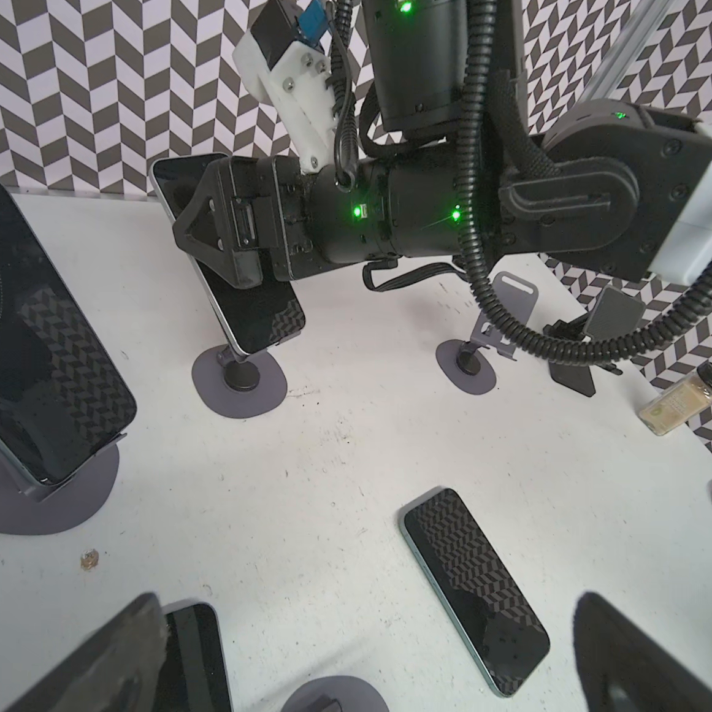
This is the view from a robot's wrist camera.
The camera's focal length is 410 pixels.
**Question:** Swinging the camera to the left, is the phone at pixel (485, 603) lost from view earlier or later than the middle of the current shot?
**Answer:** earlier

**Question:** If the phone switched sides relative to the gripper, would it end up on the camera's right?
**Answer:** no

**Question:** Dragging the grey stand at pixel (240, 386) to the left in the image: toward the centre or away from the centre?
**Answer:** away from the centre

